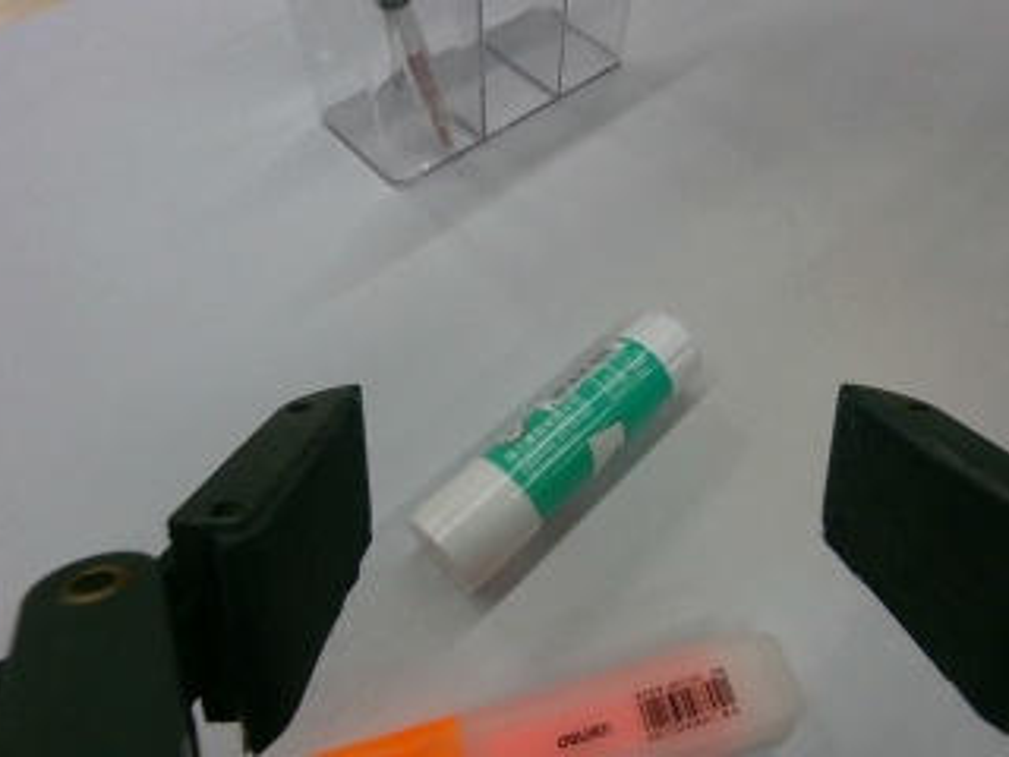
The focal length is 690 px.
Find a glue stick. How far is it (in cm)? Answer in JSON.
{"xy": [506, 493], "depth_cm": 17.5}
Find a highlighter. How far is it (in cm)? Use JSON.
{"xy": [701, 701], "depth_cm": 16.0}
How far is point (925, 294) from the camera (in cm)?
24.5
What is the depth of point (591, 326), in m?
0.233
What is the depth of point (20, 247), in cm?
24.2
